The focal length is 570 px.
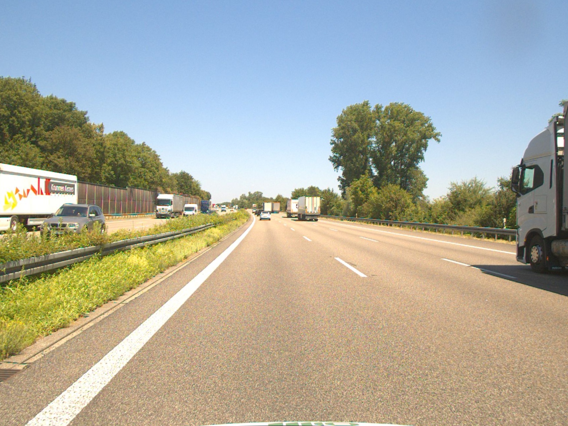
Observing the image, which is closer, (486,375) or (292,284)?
(486,375)

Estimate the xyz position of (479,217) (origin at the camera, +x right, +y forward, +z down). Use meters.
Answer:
(14.50, 42.48, 0.33)

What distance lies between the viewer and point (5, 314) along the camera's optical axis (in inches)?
295

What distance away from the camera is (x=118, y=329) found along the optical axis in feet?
24.8

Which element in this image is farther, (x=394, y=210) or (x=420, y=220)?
(x=394, y=210)

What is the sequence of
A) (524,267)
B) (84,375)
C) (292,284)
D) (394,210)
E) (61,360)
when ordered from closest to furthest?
(84,375) < (61,360) < (292,284) < (524,267) < (394,210)

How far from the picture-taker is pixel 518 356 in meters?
6.19

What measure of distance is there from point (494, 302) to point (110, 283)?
6839 mm

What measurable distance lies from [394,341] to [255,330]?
5.95 feet

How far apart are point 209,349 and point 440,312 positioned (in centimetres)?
404

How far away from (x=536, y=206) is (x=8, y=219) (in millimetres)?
29712

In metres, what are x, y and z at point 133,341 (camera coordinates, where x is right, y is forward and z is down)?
(-1.80, 6.87, 1.47)

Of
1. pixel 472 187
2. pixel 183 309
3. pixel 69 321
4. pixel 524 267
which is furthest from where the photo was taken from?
pixel 472 187

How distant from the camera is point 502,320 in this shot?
327 inches

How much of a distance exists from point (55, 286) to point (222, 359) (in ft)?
12.0

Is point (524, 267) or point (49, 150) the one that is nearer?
point (524, 267)

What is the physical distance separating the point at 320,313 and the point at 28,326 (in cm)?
411

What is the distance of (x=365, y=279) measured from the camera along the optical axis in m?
13.3

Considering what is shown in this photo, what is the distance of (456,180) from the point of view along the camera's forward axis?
51391 millimetres

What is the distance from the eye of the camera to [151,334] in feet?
23.6

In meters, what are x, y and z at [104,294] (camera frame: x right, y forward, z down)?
(-3.00, 9.59, 1.29)

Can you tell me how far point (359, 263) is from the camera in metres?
17.3

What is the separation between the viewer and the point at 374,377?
5.42 metres
